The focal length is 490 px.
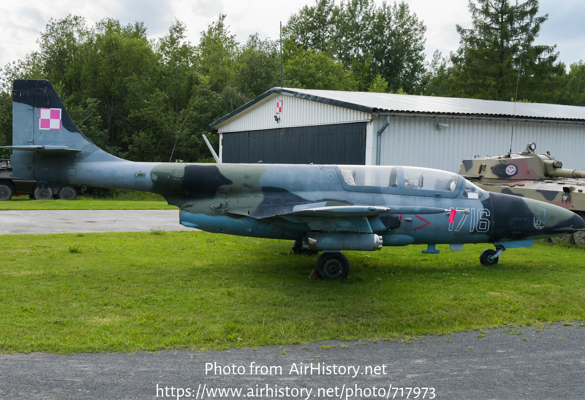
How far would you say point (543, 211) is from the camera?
999cm

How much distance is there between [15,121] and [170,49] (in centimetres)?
4312

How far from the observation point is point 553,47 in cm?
4125

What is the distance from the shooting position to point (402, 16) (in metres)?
67.0

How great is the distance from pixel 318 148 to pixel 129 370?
1451 centimetres

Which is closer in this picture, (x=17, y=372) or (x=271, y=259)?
(x=17, y=372)

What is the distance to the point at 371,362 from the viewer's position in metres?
5.24

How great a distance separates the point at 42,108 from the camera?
9.21 m

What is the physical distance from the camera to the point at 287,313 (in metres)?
6.84

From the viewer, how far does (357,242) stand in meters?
8.62

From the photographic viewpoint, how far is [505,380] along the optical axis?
4816 millimetres

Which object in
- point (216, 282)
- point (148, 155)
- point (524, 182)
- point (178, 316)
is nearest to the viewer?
point (178, 316)

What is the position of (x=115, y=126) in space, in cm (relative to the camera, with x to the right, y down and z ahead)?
(-1385, -573, 3864)

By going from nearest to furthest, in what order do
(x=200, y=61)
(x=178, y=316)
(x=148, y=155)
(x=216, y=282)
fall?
(x=178, y=316) → (x=216, y=282) → (x=148, y=155) → (x=200, y=61)

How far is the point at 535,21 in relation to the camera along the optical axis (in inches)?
1636

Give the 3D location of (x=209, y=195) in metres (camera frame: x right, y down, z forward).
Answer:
(-1.55, -0.08, 9.18)

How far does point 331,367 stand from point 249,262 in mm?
5600

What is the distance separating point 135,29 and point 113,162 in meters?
45.1

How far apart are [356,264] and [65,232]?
869cm

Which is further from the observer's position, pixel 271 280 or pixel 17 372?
pixel 271 280

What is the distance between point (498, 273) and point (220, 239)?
713 centimetres

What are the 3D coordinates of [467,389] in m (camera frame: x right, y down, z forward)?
(1.63, 1.77, 4.57)
